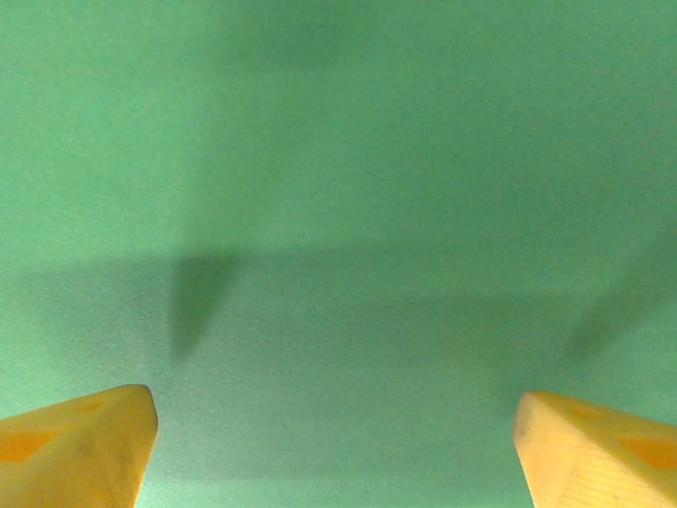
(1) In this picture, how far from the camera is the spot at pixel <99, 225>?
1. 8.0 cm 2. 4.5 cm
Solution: 1. 8.0 cm
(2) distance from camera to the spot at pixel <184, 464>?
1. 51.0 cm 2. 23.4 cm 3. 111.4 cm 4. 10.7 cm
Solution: 4. 10.7 cm
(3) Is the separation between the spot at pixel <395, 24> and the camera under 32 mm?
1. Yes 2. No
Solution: 2. No
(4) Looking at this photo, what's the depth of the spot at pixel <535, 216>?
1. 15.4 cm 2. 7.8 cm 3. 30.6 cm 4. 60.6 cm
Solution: 2. 7.8 cm
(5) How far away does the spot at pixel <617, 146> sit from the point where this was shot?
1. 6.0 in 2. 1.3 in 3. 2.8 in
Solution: 3. 2.8 in
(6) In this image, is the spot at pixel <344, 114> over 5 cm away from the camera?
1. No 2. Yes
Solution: 2. Yes
